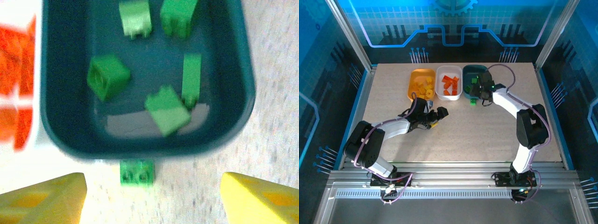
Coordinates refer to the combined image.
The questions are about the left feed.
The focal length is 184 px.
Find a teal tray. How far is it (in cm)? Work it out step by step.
Position in the image: (61, 135)
Opposite edges: (40, 79), (254, 79)
Size in pixels = 254 - 40 = 214 px
True size ≈ 16.4 cm
Distance = focal length * true size / size in pixels = 184 * 16.4 / 214 = 14.1 cm
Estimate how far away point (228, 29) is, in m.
0.14
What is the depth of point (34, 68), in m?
0.20
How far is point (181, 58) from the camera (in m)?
0.20
